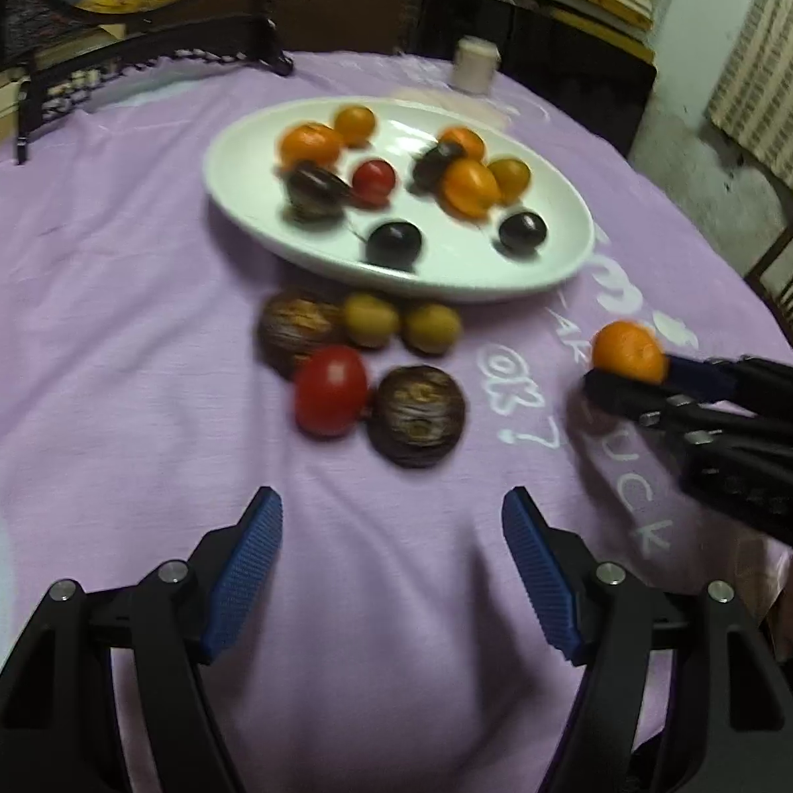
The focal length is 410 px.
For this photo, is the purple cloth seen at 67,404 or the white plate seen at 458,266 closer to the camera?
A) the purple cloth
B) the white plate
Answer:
A
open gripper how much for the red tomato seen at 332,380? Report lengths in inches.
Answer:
1.1 inches
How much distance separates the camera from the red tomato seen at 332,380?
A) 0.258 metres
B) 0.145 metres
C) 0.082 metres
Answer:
B
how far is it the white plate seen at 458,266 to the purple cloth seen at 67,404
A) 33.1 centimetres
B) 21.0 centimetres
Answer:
B
